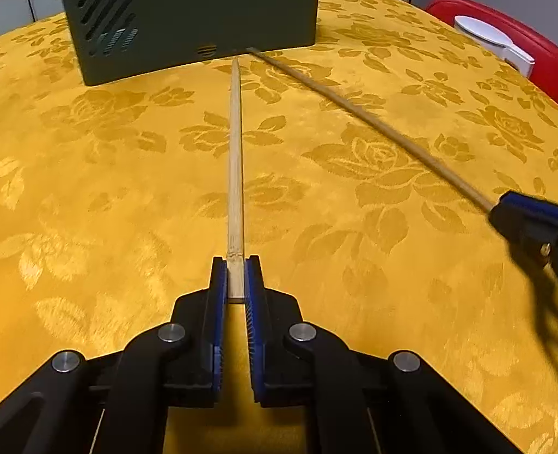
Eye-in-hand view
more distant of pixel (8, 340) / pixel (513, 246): Pixel (513, 246).
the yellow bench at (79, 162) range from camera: 16.5 cm.
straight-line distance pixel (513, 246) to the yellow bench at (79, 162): 24.9 cm.
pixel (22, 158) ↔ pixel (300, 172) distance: 17.4 cm.
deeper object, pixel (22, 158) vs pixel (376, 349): Pixel (22, 158).
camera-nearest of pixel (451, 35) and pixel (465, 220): Pixel (465, 220).
